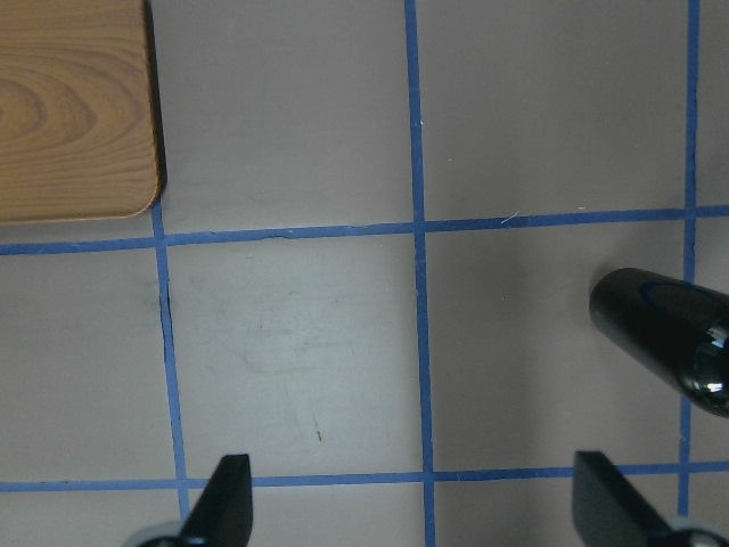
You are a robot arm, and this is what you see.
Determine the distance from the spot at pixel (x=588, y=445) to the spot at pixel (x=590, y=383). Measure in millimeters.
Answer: 60 millimeters.
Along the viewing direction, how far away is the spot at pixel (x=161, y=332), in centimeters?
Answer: 50 centimeters.
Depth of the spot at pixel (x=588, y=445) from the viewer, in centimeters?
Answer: 50 centimeters.
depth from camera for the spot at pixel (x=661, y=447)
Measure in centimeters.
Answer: 49 centimeters.
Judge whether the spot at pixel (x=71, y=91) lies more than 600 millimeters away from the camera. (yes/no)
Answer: No.
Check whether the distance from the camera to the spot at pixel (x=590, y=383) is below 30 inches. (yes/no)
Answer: Yes.
